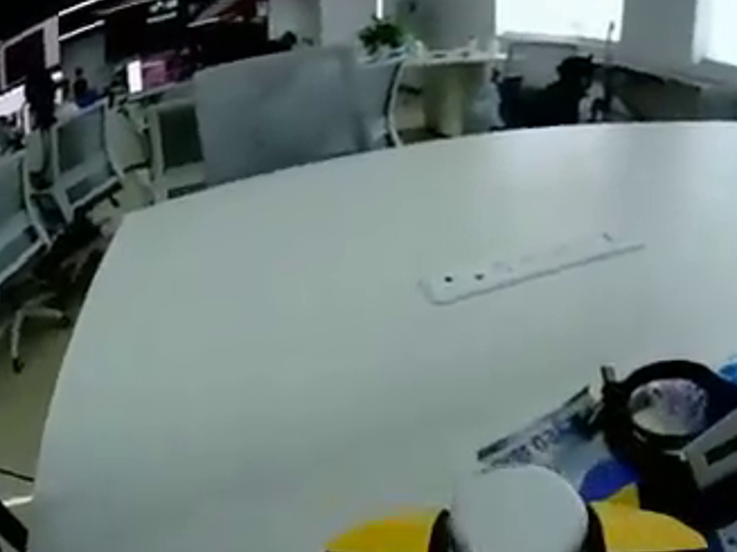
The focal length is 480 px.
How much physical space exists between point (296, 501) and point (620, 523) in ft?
0.852

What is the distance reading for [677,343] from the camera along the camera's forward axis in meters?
0.368

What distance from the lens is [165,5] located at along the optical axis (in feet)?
8.610

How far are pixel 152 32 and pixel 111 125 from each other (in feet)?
2.110

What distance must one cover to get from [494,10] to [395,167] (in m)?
3.934

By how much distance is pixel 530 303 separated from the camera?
0.459 metres

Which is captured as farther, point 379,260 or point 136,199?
point 136,199

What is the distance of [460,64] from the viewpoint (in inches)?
128.45

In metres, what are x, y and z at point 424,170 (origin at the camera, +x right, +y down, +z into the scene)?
(0.098, -0.194, 0.859)

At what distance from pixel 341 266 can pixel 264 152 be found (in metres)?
0.692

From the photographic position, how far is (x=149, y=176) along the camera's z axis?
1.785m

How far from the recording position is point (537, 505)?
0.094 metres

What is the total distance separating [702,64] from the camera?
2.070m

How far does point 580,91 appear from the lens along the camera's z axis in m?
2.300

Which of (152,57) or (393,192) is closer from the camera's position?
(393,192)

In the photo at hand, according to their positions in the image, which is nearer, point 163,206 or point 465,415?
point 465,415

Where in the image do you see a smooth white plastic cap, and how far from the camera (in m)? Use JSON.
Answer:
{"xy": [517, 519], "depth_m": 0.094}

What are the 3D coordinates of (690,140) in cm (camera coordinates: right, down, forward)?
(80.1, -37.3, 98.9)
